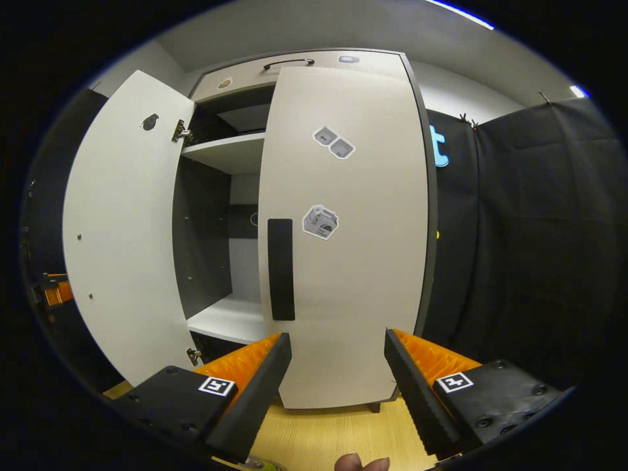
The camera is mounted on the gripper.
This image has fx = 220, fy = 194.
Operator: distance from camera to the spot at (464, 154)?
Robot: ~864 mm
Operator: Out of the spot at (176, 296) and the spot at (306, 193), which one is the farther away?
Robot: The spot at (176, 296)
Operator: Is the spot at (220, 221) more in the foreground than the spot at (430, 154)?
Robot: No
